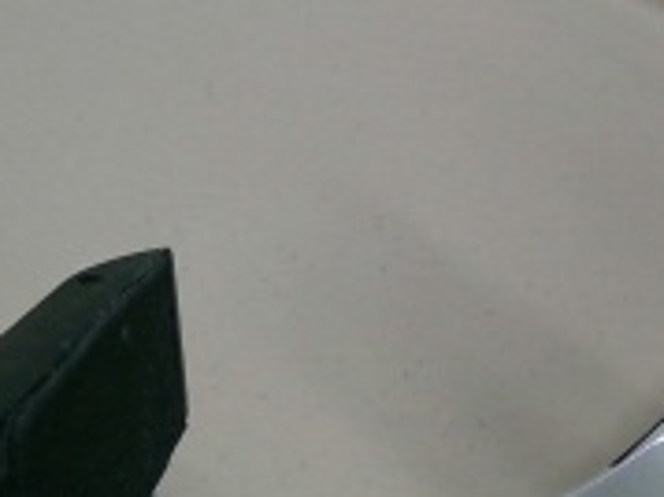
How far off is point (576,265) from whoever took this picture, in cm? 16.9 cm.
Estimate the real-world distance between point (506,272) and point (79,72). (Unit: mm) 119 mm.
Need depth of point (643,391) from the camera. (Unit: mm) 155 mm.
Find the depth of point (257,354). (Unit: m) 0.170 m.
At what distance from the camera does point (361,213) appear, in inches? 7.2 in.
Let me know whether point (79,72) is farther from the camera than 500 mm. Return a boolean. False
